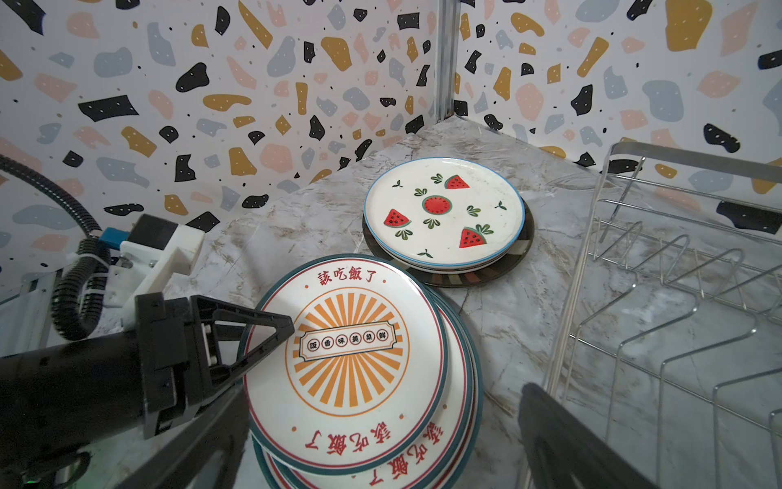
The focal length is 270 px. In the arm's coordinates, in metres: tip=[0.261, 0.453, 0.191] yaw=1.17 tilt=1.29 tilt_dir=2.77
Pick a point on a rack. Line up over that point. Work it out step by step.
Rack: at (666, 364)
Going straight down, the gripper lands at: (402, 478)
Offset right in the picture ≈ 0.243 m
Offset up in the picture ≈ 0.076 m
Picture right, in the arm's axes = (cos(yaw), sin(yaw)) = (cos(1.17), sin(1.17)) = (0.390, 0.921)
Picture up, in the arm's axes = (-sin(yaw), cos(yaw)) = (-0.921, 0.390)
Move = offset right · picture right + offset up · picture up = 0.243 · (0.390, 0.921) + 0.076 · (-0.921, 0.390) = (0.025, 0.253) m
Goal = tip + move = (0.261, 0.453) + (0.025, 0.253) = (0.286, 0.706) m
Length of the move = √(0.025² + 0.253²) = 0.254 m
Lined up to begin with (within 0.02 m)? 0.254 ≥ 0.02, so no
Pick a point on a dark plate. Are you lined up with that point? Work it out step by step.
Dark plate: at (476, 277)
Going straight down, the gripper lands at: (402, 478)
Offset right in the picture ≈ 0.090 m
Offset up in the picture ≈ 0.161 m
Picture right, in the arm's axes = (cos(yaw), sin(yaw)) = (cos(1.17), sin(1.17)) = (0.390, 0.921)
Picture up, in the arm's axes = (-sin(yaw), cos(yaw)) = (-0.921, 0.390)
Move = offset right · picture right + offset up · picture up = 0.090 · (0.390, 0.921) + 0.161 · (-0.921, 0.390) = (-0.113, 0.146) m
Goal = tip + move = (0.261, 0.453) + (-0.113, 0.146) = (0.148, 0.599) m
Length of the move = √((-0.113)² + 0.146²) = 0.185 m
Lined up (within 0.02 m)? 0.185 ≥ 0.02, so no
